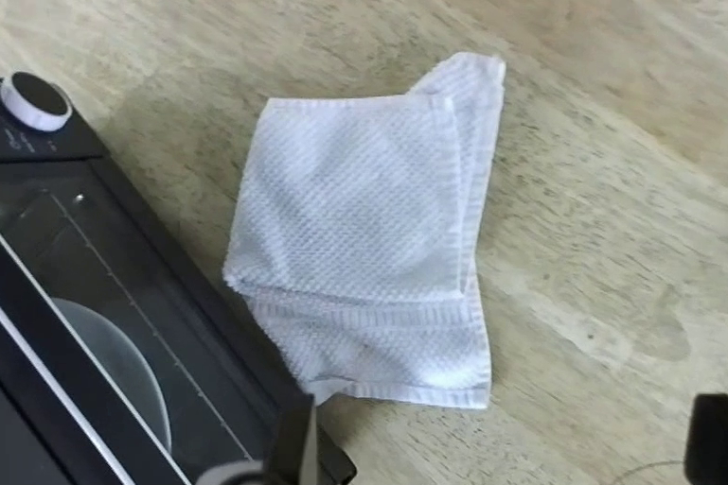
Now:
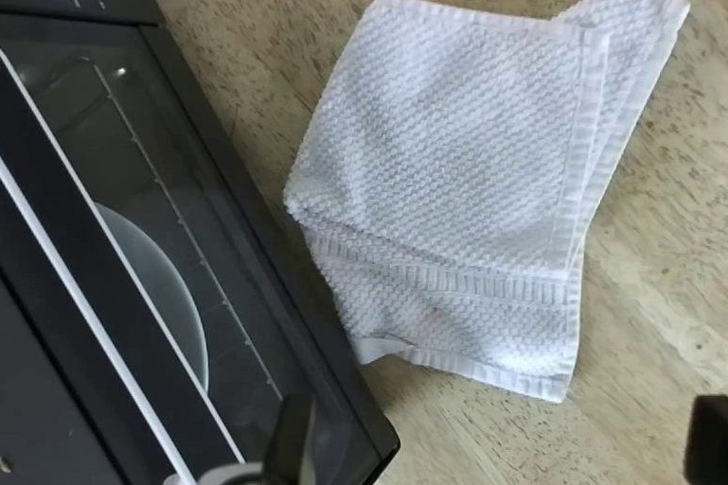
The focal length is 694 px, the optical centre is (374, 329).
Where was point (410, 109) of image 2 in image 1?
[309, 183]
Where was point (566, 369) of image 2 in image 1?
[484, 377]
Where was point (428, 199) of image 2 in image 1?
[338, 254]
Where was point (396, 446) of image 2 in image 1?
[352, 473]
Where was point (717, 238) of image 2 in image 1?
[580, 241]
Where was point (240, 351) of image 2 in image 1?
[195, 402]
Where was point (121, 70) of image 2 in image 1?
[79, 196]
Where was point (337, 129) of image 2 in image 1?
[256, 211]
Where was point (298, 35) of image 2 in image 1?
[217, 144]
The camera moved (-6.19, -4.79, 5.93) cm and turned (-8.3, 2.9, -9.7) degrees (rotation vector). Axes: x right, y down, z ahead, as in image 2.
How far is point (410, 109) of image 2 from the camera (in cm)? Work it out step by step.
Match in image 1: (309, 183)
Lens distortion: small
With the camera's turn undone = (309, 183) rotated by (8.3, -2.9, 9.7) degrees = (305, 61)
Parallax in x = 305 - 410 = -105 px
Pixels from centre = 305 - 374 = -69 px
Depth = (focal length * move right - pixels from centre * move ahead) / parallax = (694 * (-6.19) - (-69) * 5.93) / (-105) = (-4295.86 - (-409.17)) / (-105) = -3886.69 / (-105) = 37.0 cm
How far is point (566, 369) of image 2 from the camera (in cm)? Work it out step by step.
Match in image 1: (484, 377)
Lens distortion: small
With the camera's turn undone = (484, 377) rotated by (8.3, -2.9, 9.7) degrees = (447, 292)
Parallax in x = 447 - 566 = -119 px
Pixels from centre = 447 - 374 = 73 px
Depth = (focal length * move right - pixels from centre * move ahead) / parallax = (694 * (-6.19) - 73 * 5.93) / (-119) = (-4295.86 - 432.89) / (-119) = -4728.75 / (-119) = 39.7 cm
